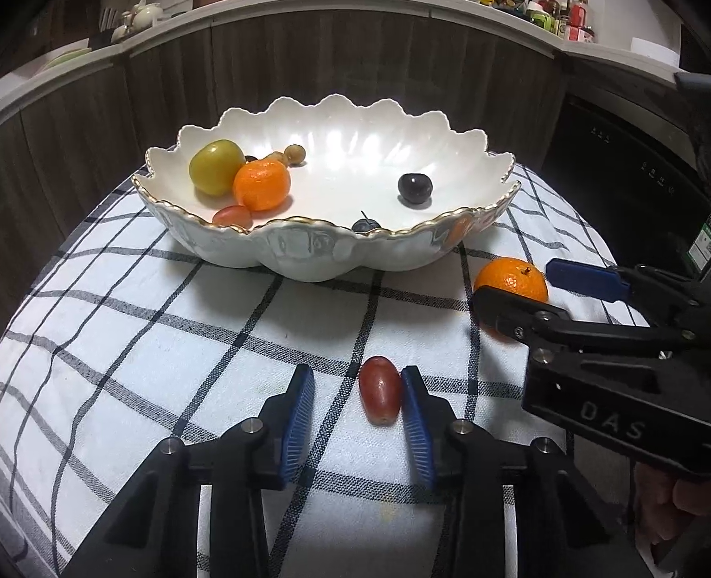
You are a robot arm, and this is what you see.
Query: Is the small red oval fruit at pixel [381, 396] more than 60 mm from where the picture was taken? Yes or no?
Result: yes
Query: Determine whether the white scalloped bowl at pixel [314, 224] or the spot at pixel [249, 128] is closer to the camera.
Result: the white scalloped bowl at pixel [314, 224]
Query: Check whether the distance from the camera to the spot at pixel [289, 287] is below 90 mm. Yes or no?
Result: no
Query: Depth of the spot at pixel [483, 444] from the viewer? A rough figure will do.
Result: 65 mm
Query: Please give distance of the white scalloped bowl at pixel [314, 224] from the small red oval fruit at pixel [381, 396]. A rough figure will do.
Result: 71 mm
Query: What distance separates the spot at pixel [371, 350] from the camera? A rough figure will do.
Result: 139 mm
